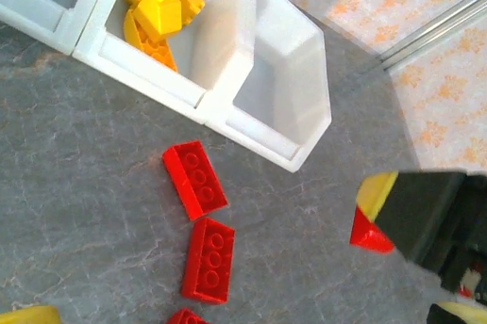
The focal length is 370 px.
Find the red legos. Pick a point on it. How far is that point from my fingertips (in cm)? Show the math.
Where the fingertips would meet: at (241, 323), depth ≈ 9.4 cm
Red legos: at (209, 259), depth ≈ 30.3 cm
Forward = object depth - fingertip depth = 30.3 - 9.4 = 20.9 cm
Right of the fingertips ≈ -2.3 cm
Down from the fingertips ≈ 2.5 cm
Total distance = sqrt(forward^2 + right^2 + down^2) = sqrt(20.9^2 + (-2.3)^2 + 2.5^2) = 21.2 cm
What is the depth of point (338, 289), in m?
0.423
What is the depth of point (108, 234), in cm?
27.2
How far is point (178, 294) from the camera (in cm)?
29.1
